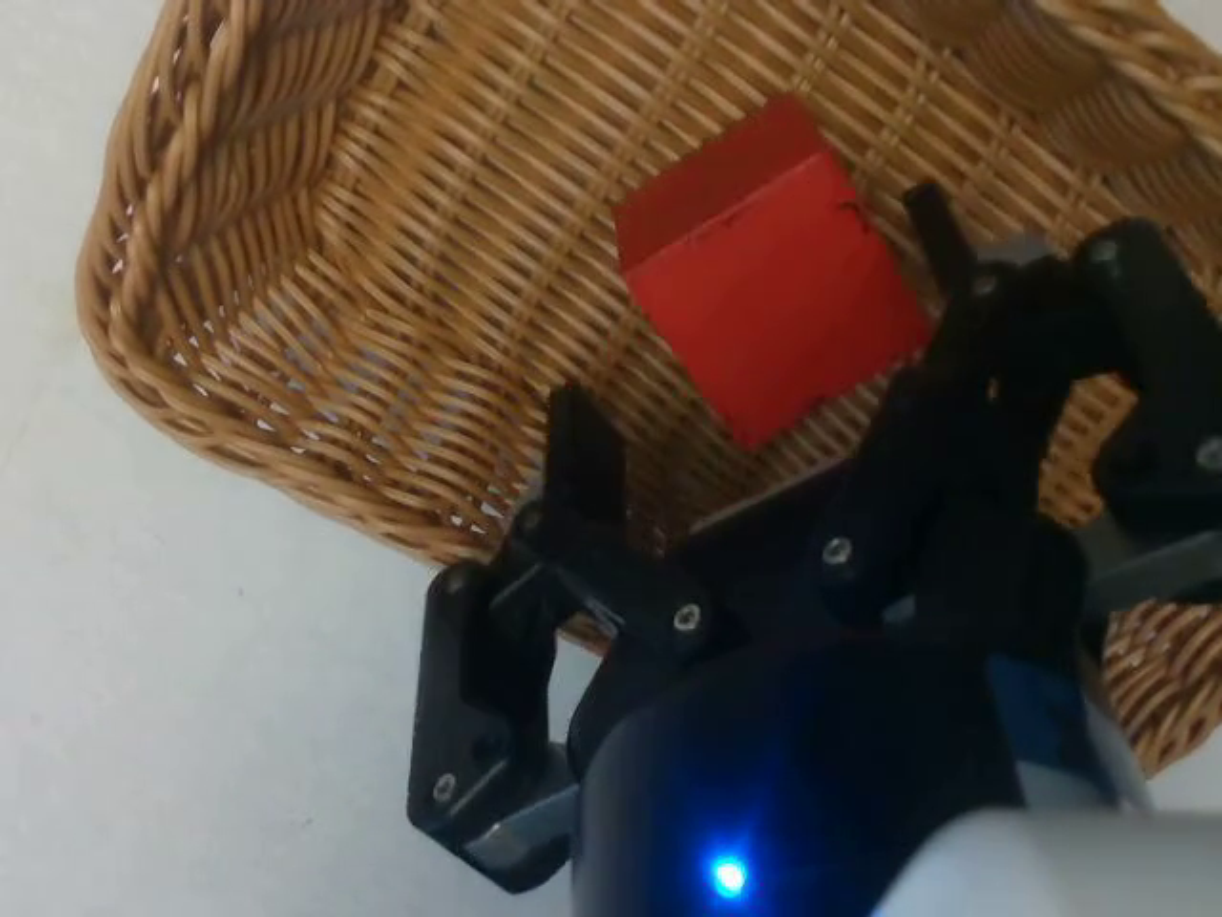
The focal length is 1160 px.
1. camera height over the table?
It's 0.293 meters up.
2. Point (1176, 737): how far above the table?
It's 0.060 meters up.
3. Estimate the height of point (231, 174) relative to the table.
It's 0.041 meters up.
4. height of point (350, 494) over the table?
It's 0.060 meters up.
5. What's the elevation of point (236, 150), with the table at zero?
Its height is 0.043 meters.
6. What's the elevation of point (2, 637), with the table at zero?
Its height is 0.000 meters.
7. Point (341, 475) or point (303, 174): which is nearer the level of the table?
Point (303, 174) is lower.
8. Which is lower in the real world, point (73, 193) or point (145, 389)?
Point (73, 193) is lower.
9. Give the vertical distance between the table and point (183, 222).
Its height is 0.051 meters.
